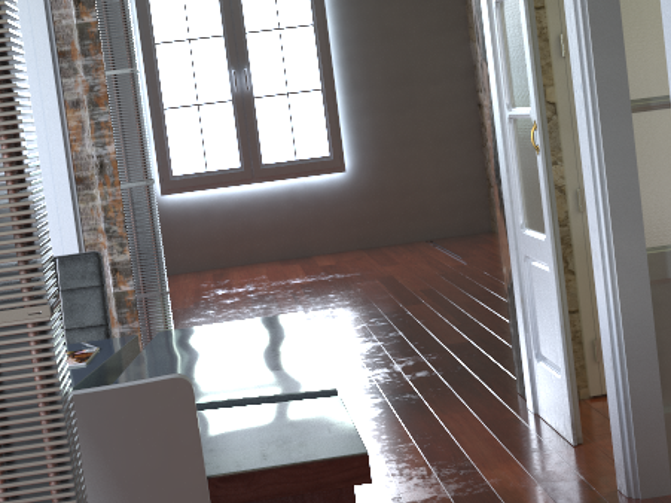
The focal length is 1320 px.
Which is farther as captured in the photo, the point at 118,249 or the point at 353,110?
the point at 353,110

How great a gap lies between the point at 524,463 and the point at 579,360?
34.4 inches

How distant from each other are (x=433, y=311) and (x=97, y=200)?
3433mm

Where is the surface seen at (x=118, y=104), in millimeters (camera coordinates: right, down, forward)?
(-761, -514, 4597)

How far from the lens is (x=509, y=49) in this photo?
4.79 m

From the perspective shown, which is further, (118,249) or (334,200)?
(334,200)

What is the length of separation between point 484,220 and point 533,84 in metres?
7.07

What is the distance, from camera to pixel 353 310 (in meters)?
8.16

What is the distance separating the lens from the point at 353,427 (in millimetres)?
2565

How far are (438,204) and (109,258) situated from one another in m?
6.98

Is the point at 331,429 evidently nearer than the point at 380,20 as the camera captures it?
Yes

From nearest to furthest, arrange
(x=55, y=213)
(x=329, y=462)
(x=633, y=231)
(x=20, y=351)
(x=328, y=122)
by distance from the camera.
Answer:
1. (x=20, y=351)
2. (x=329, y=462)
3. (x=633, y=231)
4. (x=55, y=213)
5. (x=328, y=122)

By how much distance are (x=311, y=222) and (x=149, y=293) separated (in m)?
6.71

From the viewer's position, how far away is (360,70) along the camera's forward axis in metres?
11.3

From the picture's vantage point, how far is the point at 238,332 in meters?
3.84

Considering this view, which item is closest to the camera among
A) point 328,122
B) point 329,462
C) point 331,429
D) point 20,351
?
point 20,351

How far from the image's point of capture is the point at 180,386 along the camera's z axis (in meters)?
1.95

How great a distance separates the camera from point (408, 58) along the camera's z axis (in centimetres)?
1128

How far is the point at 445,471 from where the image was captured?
4.51m

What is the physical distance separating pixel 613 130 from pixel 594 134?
57 mm

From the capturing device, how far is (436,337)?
6938mm

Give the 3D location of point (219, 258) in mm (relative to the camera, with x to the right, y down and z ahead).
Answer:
(-995, 55, 11292)

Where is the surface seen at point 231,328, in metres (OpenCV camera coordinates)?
(-0.31, 0.23, 3.93)
